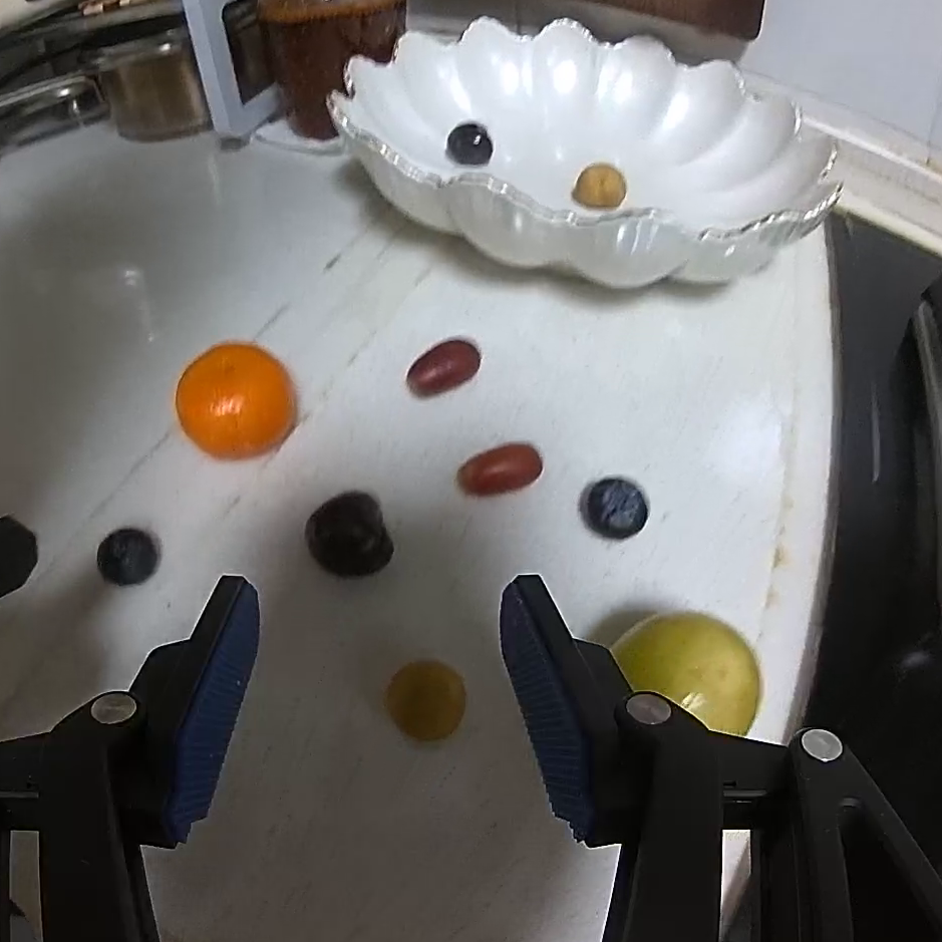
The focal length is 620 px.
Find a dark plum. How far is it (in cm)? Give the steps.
Position in the image: (348, 532)
Edges: (333, 497), (361, 577)
Apparent span = √((361 - 333)² + (577 - 497)²) = 85 px
Real span ≈ 2.7 cm
Depth = focal length × real span / apparent span = 620 × 2.7 / 85 = 19.7 cm
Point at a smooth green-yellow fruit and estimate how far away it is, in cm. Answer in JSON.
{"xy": [697, 672], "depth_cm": 12.7}
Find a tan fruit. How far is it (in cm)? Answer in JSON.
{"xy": [599, 186], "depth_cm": 29.9}
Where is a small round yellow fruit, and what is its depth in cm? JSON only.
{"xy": [426, 699], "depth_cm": 15.8}
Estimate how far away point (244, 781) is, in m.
0.159
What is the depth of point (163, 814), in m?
0.063
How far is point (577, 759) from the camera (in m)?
0.072
